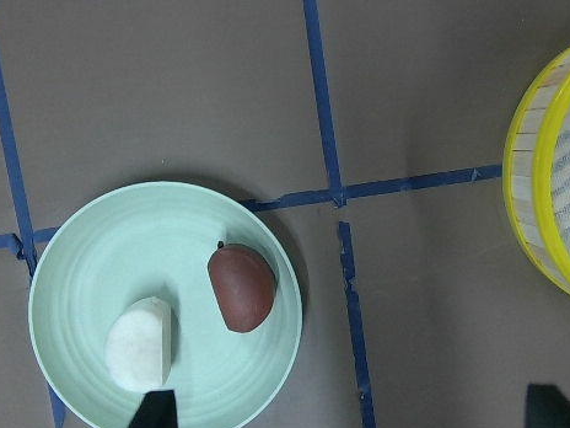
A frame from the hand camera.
the spot at column 270, row 420 camera distance: 46.1 centimetres
the spot at column 353, row 319 depth from viewpoint: 45.1 centimetres
viewer distance to the spot at column 557, row 278: 40.8 centimetres
the spot at column 311, row 300 z-depth: 44.9 centimetres
the spot at column 523, row 406 z-depth: 45.6 centimetres
the spot at column 270, row 420 to the spot at column 523, row 406 straight line: 20.3 centimetres
true distance the spot at column 353, row 319 to the spot at column 557, row 278: 15.4 centimetres
